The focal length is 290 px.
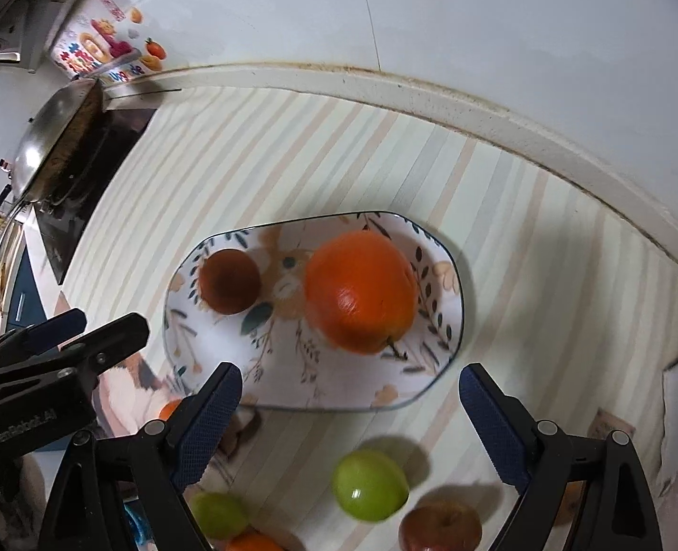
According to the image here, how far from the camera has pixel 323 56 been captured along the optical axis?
0.281 metres

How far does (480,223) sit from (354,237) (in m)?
0.135

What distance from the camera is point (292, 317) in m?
0.253

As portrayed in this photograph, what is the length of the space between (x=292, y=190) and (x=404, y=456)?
276 mm

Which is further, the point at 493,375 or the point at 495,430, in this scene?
the point at 493,375

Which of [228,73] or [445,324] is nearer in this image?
[445,324]

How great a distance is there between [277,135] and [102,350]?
12.29 inches

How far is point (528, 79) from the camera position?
0.175 meters

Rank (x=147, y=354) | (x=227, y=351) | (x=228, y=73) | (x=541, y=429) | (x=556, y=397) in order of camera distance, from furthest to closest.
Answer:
(x=228, y=73), (x=147, y=354), (x=227, y=351), (x=556, y=397), (x=541, y=429)

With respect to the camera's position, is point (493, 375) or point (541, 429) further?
point (493, 375)

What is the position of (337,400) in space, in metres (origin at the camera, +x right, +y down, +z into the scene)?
(-0.002, 0.095, 0.210)

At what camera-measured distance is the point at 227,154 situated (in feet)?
1.120

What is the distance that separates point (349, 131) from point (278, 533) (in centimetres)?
43.7

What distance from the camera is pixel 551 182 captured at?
236 mm

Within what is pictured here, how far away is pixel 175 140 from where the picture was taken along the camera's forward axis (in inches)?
15.21

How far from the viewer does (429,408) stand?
21.3cm

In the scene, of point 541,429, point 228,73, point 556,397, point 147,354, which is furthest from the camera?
point 228,73

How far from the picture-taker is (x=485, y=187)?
0.253 metres

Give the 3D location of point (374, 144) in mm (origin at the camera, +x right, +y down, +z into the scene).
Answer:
(38, -141, 293)

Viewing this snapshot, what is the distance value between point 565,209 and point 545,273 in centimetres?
7.8

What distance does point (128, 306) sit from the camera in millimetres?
316

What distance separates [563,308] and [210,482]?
389 mm

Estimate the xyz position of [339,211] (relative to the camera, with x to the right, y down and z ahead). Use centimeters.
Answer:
(0.0, -6.2, 27.9)
